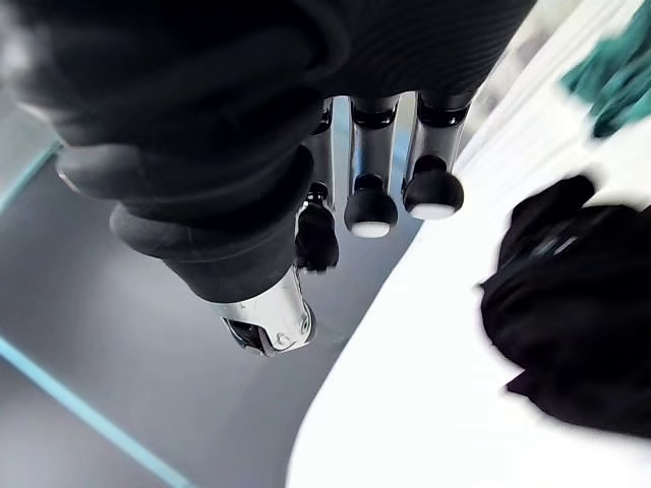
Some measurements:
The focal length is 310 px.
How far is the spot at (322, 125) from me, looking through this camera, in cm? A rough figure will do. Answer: About 13cm from the camera.
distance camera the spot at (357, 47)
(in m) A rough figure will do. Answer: The spot at (357, 47) sits about 0.06m away.
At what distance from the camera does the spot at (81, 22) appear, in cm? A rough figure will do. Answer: 4cm from the camera.
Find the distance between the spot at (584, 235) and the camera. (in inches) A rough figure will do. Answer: I'd estimate 9in.
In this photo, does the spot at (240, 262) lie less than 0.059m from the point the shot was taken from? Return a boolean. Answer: False
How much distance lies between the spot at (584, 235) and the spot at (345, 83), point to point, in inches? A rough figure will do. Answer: Roughly 9in in a straight line.
